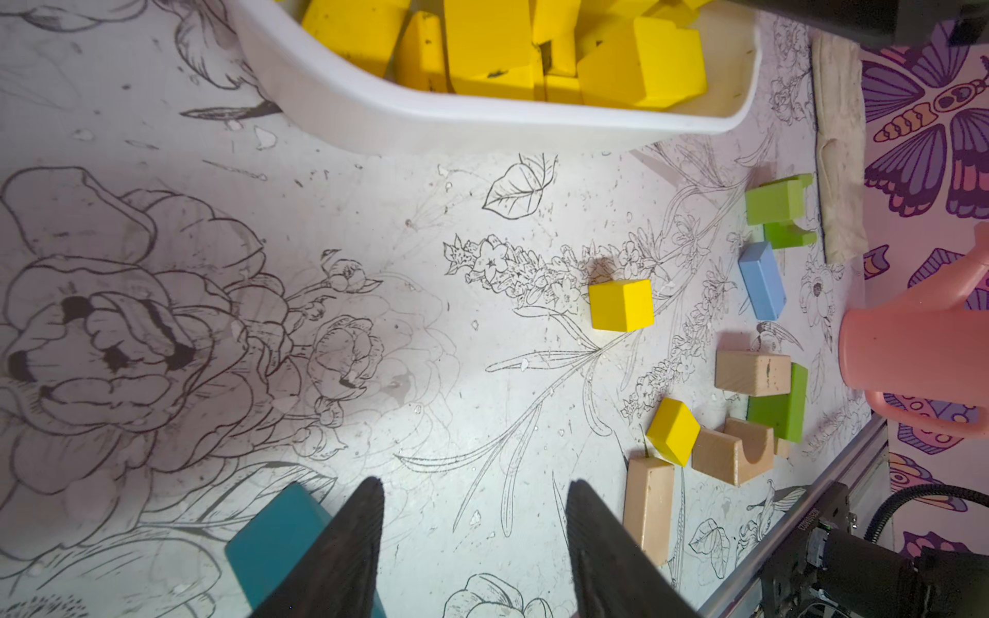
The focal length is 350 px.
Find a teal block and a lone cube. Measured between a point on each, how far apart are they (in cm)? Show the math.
Teal block: at (273, 534), depth ≈ 12.2 cm
Lone cube: at (621, 305), depth ≈ 19.2 cm
Offset in the image plane ≈ 17.0 cm
Depth offset = 19.2 - 12.2 = 7.0 cm
Straight-line distance = √(offset in the image plane² + depth offset²) = √(17.0² + 7.0²) = 18.4 cm
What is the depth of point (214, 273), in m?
0.12
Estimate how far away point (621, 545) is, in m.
0.07
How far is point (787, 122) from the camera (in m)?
0.36
